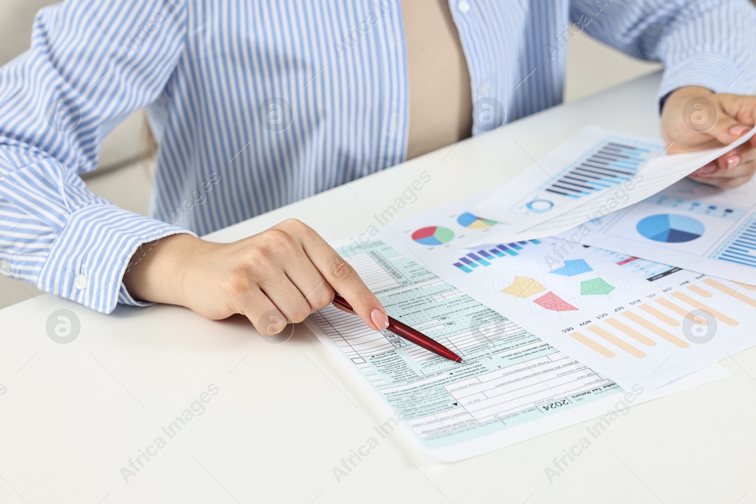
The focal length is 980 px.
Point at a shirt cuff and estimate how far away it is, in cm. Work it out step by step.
Position in the image: (98, 254)
Edge pixels: (49, 292), (149, 217)
Span in pixels = √((149 − 49)² + (292 − 217)²) = 125 px
Actual span ≈ 9.5 cm
Distance from the camera = focal length × actual span / span in pixels = 980 × 9.5 / 125 = 74.5 cm
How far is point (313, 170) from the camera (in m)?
1.013
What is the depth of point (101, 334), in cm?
70.1
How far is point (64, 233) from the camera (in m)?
0.764
